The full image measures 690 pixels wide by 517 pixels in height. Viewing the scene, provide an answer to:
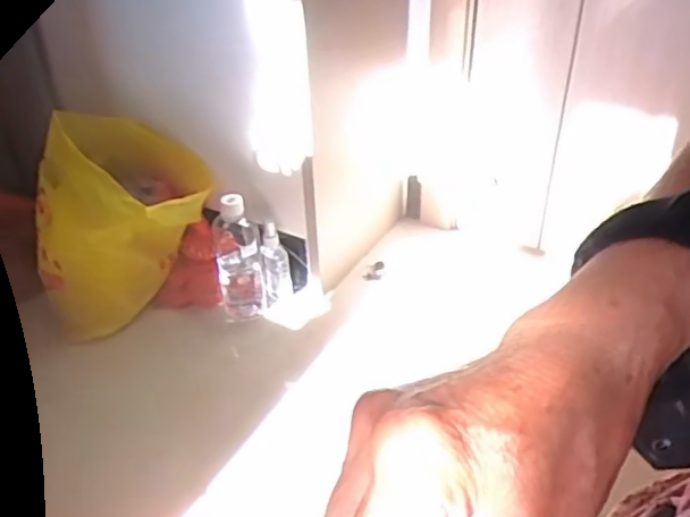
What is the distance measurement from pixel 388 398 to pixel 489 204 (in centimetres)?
90.9

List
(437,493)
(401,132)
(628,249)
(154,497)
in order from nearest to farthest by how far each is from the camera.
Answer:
(437,493), (628,249), (154,497), (401,132)

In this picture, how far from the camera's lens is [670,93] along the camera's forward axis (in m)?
0.885

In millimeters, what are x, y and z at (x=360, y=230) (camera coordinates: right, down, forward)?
(28, -51, 1223)

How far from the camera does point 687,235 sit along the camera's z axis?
0.235 m

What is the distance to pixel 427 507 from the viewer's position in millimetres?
179

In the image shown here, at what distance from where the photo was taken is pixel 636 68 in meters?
0.881

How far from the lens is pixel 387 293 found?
1076mm

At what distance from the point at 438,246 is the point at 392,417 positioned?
3.280 ft

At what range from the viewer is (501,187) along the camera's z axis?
1048 mm

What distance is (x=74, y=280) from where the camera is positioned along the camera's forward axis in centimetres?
96.5

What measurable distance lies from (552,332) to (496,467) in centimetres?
5.7

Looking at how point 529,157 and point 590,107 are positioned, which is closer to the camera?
point 590,107

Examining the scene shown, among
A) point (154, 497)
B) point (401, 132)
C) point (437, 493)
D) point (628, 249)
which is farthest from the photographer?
point (401, 132)

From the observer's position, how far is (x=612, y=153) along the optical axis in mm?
960

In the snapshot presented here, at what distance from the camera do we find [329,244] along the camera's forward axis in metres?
1.214

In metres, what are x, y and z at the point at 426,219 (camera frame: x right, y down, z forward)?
(0.148, -0.071, 1.217)

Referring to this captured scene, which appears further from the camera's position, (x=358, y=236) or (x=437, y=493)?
(x=358, y=236)

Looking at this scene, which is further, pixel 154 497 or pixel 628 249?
pixel 154 497

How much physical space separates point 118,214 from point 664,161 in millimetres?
762

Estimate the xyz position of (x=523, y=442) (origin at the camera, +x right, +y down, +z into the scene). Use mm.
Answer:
(48, 50, 181)

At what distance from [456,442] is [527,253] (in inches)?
38.14

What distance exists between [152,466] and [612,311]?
755 mm
